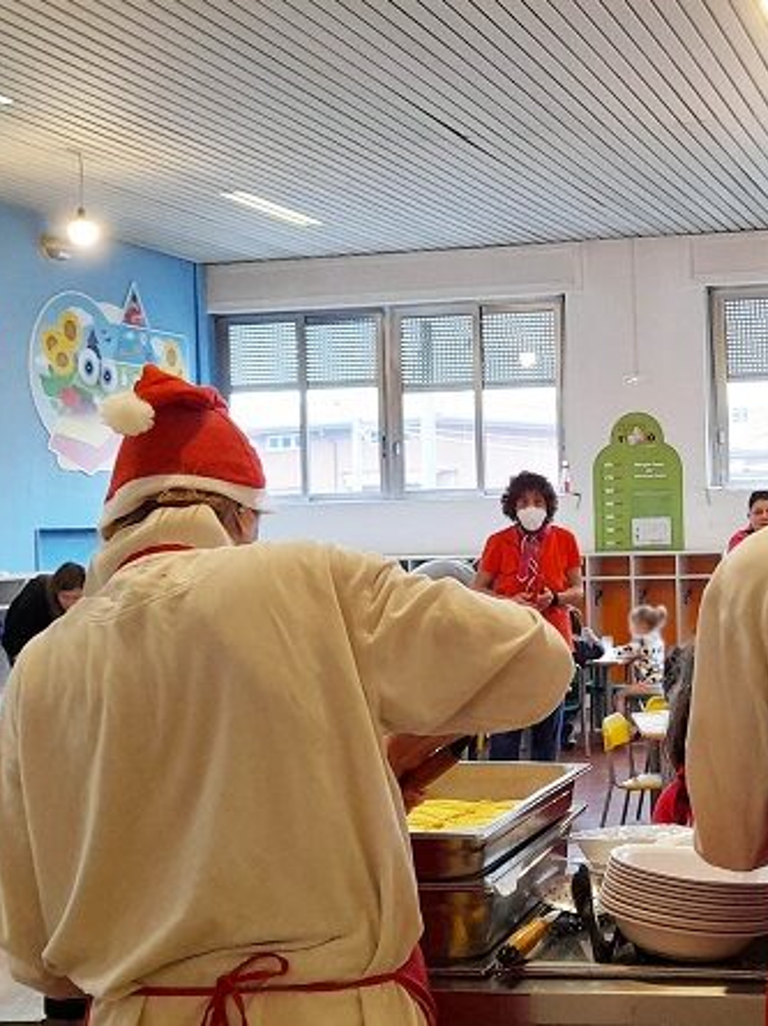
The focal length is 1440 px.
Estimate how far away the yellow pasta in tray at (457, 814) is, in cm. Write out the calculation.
Opposite edges: (410, 810), (515, 809)
Actual span ≈ 17.1 cm
Span in pixels = √((515 - 410)² + (810 - 809)²) = 105 px
Depth = focal length · actual span / span in pixels = 1440 · 17.1 / 105 = 234.5 cm
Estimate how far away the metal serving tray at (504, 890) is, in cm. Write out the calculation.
Opposite edges: (572, 815), (428, 961)
Actual span ≈ 28.5 cm
Span in pixels = √((572 - 428)² + (961 - 815)²) = 205 px
Depth = focal length · actual span / span in pixels = 1440 · 28.5 / 205 = 200.2 cm
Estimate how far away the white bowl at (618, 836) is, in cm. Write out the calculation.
Opposite edges: (580, 855), (687, 827)
Actual span ≈ 18.5 cm
Span in pixels = √((687 - 580)² + (855 - 827)²) = 111 px
Depth = focal length · actual span / span in pixels = 1440 · 18.5 / 111 = 240.0 cm
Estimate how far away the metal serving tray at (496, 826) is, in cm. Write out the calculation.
Opposite edges: (419, 880), (585, 763)
Actual span ≈ 31.6 cm
Span in pixels = √((585 - 419)² + (880 - 763)²) = 203 px
Depth = focal length · actual span / span in pixels = 1440 · 31.6 / 203 = 224.2 cm
